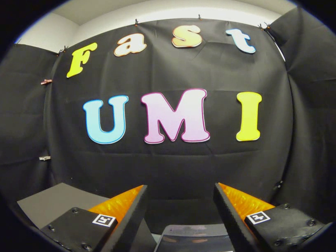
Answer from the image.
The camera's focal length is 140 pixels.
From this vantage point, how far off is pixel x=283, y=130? 66 cm.
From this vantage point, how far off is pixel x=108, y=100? 79 cm.
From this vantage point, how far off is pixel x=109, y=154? 80 cm.
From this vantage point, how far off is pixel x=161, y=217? 78 cm.
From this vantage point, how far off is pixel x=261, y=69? 67 cm.
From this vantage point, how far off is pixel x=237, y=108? 71 cm.
